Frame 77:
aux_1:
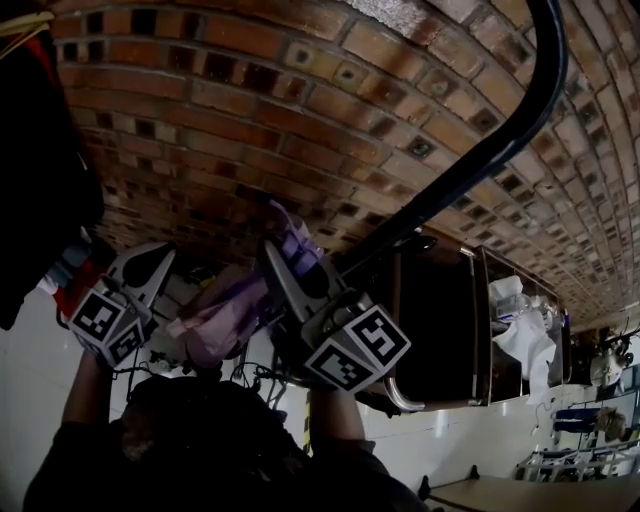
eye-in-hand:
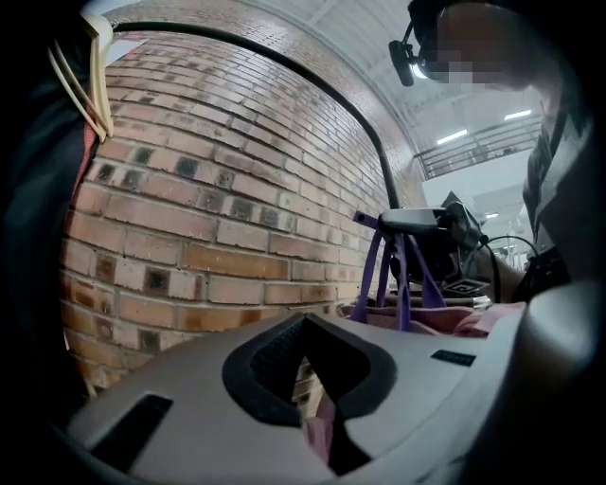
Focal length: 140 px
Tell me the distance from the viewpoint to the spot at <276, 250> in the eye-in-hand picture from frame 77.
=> Looks like 36.0 cm.
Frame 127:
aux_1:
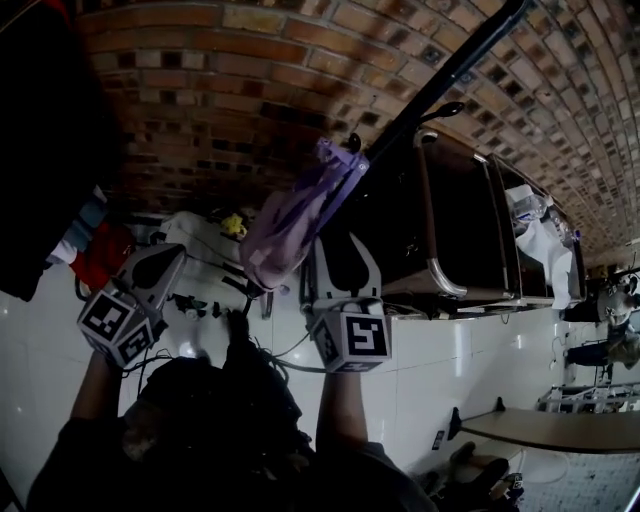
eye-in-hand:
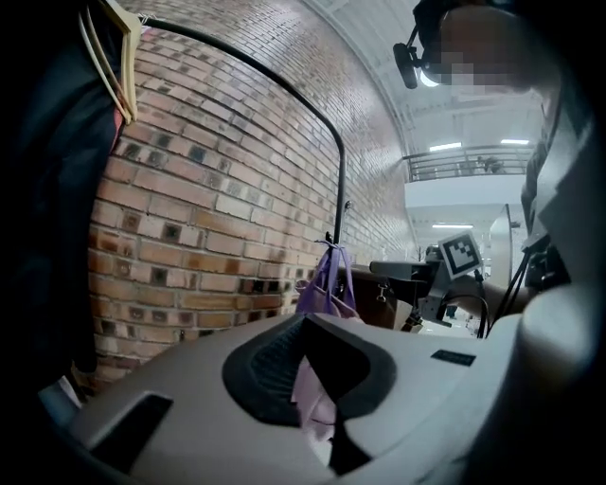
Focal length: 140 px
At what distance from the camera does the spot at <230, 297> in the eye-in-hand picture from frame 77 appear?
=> 27.8 cm.
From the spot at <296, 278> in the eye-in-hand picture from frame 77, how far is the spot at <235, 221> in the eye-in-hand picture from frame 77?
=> My estimate is 21.7 cm.
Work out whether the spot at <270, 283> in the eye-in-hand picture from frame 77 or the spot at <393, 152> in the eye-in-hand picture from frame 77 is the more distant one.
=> The spot at <393, 152> in the eye-in-hand picture from frame 77.
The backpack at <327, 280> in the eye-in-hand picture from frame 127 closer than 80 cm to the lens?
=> yes
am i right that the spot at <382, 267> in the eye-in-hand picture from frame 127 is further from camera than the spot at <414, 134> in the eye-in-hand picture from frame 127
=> no
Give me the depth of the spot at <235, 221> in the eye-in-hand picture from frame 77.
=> About 30.7 cm from the camera.
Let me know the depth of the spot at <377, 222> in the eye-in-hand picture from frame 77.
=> It's roughly 21.7 cm from the lens.
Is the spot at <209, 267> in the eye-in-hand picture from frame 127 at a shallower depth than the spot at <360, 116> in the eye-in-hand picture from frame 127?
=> yes
